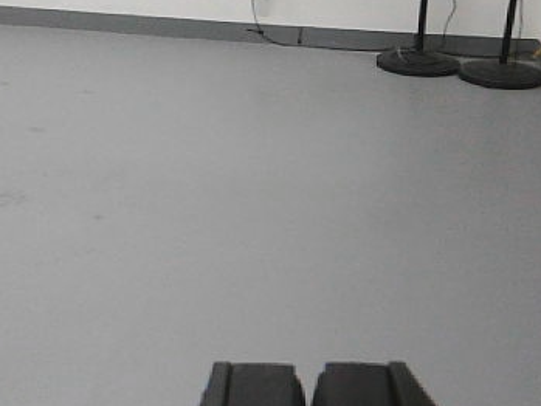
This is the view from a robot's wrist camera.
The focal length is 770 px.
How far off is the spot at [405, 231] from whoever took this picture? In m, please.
About 2.104 m
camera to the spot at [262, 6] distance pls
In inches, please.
About 151.8 in
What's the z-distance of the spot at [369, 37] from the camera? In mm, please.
About 3828 mm
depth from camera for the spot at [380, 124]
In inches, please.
About 113.4 in
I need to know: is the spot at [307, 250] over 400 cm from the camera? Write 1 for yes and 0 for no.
0
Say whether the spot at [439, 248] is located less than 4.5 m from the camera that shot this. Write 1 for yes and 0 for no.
1
